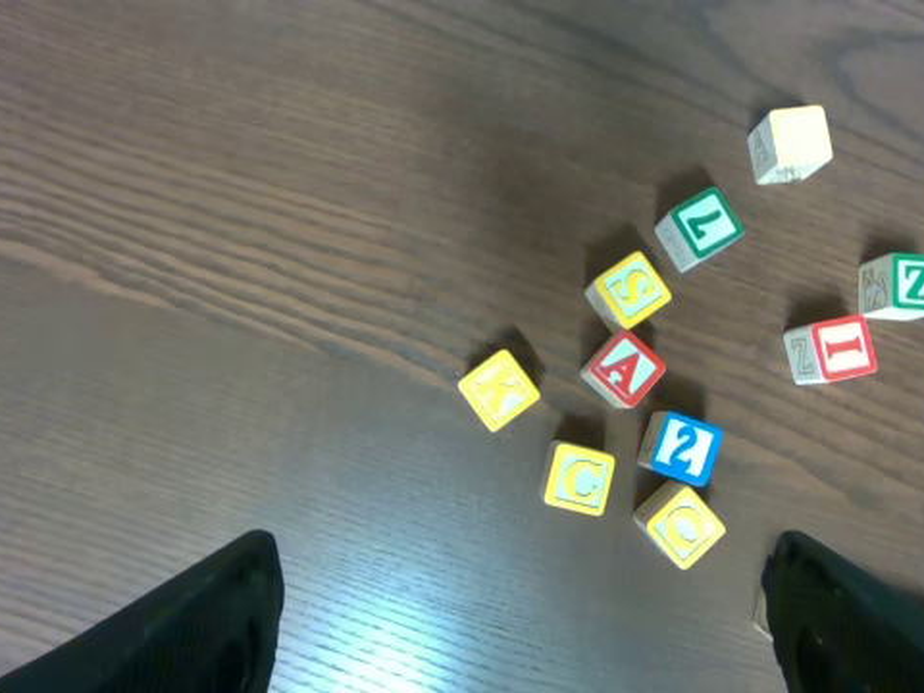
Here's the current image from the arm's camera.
**If the gripper pulled the block at (x=790, y=137) sideways toward itself, which way would the block at (x=790, y=137) slide, right or left, from the camera's view?**
left

**Which half of the photo, left or right, would you crop off to keep the block at (x=790, y=137)?**
left

